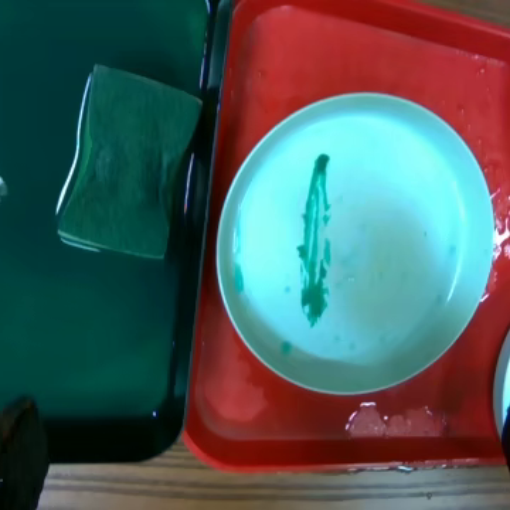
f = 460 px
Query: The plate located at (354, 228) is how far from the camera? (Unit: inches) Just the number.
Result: 11.7
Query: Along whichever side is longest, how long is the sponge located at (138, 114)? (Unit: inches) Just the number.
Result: 3.4
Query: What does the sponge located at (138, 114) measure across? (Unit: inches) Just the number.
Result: 2.1
